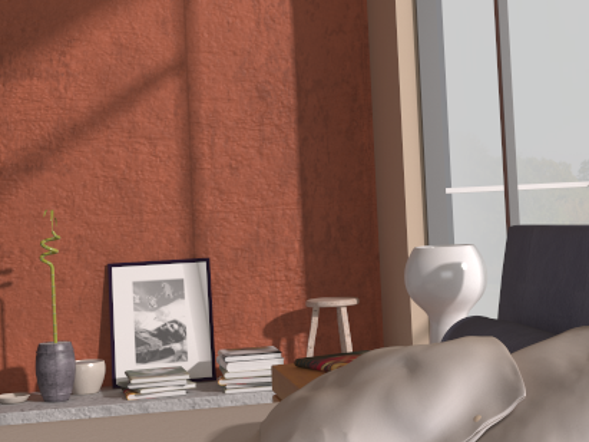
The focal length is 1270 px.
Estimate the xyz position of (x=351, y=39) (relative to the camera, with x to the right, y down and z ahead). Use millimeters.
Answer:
(274, -869, 6053)

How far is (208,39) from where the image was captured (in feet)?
19.5

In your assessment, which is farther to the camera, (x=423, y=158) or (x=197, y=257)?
(x=197, y=257)

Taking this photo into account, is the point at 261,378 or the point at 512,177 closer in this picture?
the point at 512,177

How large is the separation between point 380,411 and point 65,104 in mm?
4072

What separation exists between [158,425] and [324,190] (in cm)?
327

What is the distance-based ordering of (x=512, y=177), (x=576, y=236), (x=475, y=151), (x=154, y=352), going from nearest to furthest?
1. (x=576, y=236)
2. (x=512, y=177)
3. (x=154, y=352)
4. (x=475, y=151)

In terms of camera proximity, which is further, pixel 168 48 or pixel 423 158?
pixel 168 48

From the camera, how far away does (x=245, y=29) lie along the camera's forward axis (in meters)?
5.97

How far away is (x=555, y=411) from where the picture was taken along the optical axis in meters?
1.83

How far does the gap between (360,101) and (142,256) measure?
1.25 metres

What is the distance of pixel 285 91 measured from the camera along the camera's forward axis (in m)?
6.00

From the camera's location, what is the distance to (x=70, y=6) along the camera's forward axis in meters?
5.85

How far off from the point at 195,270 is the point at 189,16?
118 cm

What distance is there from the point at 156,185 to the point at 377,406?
13.0 feet

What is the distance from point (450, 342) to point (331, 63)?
13.1ft

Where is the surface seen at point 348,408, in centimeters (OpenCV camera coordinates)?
(9, 30, 209)

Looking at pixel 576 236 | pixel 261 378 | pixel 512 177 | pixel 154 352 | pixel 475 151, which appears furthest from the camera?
pixel 475 151

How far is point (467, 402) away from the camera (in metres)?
1.98

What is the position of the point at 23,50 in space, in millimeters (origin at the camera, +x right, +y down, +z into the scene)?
(-1224, -772, 5823)

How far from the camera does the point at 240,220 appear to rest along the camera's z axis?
5.97 m

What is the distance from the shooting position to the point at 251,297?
598 centimetres

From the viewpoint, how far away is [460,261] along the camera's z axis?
10.9 feet
